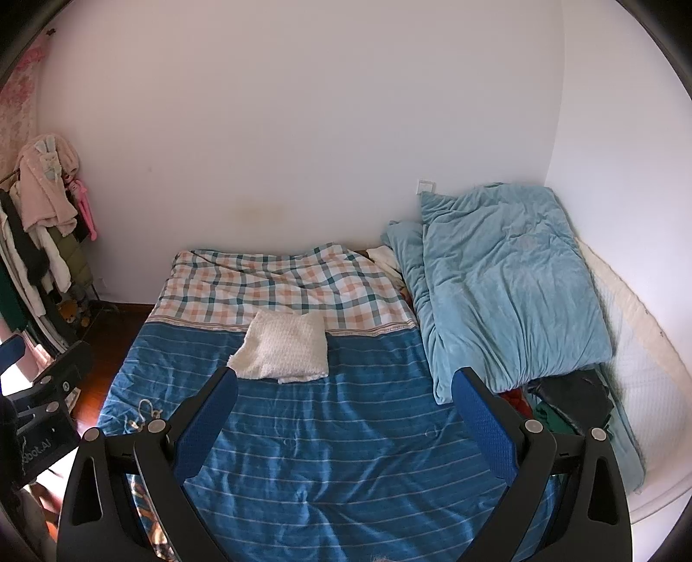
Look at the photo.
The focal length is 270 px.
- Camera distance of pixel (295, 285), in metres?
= 1.194
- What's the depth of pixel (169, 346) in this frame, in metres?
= 0.868
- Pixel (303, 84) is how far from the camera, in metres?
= 0.867
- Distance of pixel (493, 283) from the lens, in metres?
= 0.911
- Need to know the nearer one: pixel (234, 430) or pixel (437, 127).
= pixel (234, 430)
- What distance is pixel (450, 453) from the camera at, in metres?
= 0.649
